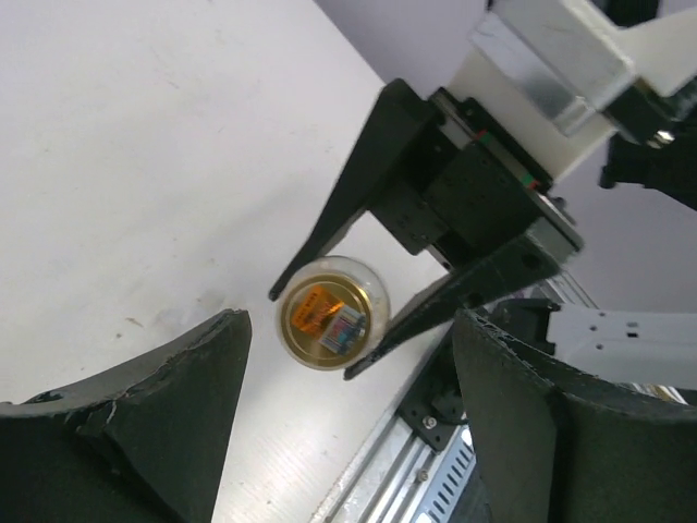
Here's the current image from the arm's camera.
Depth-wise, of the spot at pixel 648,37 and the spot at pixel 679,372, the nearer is the spot at pixel 648,37.
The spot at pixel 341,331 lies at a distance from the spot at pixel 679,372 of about 12.5 in.
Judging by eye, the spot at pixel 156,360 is 3.7 in from the camera.
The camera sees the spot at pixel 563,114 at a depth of 4.7 in.
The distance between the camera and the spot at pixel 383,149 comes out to 7.0 in.
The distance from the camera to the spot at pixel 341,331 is 6.5 in.
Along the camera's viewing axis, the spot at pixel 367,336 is 6.5 in out.
